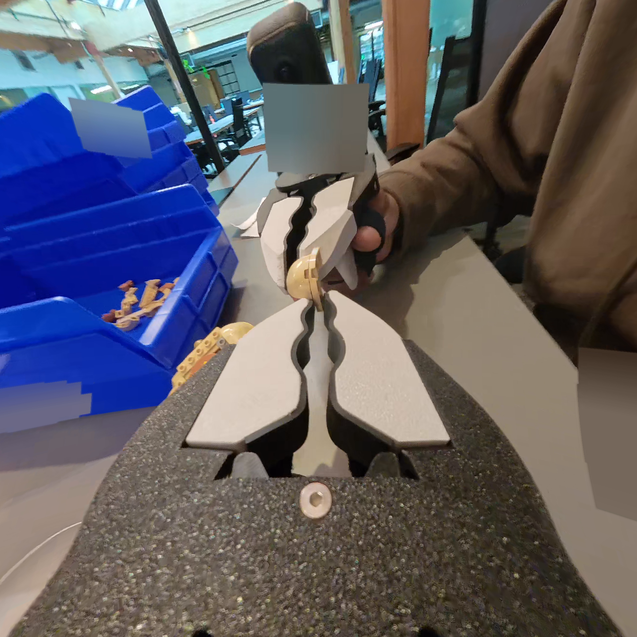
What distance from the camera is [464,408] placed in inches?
2.80

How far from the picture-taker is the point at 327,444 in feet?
0.61

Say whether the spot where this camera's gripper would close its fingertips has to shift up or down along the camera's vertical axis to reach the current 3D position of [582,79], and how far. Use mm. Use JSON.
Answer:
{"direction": "up", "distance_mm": 166}

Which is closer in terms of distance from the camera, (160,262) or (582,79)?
(582,79)

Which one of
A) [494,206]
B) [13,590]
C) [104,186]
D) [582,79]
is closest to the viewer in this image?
[13,590]

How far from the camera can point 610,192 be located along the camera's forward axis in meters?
0.19

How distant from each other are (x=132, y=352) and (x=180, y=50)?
7.39m

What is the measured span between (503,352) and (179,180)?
477mm

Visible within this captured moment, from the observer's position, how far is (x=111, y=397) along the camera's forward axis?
0.22m

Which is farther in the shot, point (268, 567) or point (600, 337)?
point (600, 337)

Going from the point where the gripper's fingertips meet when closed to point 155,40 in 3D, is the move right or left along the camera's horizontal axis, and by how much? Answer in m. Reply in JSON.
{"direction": "left", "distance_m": 2.964}

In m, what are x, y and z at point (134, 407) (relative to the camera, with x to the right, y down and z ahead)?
(-0.165, 0.080, 0.240)

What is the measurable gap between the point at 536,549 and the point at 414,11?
1.81 m

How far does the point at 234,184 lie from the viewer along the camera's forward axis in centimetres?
109.3

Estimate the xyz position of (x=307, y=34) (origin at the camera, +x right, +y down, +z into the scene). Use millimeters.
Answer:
(-6, -168, 158)

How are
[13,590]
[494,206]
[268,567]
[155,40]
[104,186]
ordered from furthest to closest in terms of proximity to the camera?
[155,40], [494,206], [104,186], [13,590], [268,567]

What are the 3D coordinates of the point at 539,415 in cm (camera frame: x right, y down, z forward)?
(14.2, 6.2, 17.1)

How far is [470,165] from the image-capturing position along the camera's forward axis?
1.044ft

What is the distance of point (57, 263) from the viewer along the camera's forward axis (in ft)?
1.15

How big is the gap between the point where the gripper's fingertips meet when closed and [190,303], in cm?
14.1

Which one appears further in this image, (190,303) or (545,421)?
(190,303)

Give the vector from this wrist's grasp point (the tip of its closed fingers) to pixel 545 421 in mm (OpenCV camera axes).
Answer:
(144, 74, 24)

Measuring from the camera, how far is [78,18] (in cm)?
454.8

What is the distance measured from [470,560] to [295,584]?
0.091 ft

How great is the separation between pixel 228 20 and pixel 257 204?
22.144 ft

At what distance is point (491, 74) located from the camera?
616 mm

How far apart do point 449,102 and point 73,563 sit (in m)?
1.77
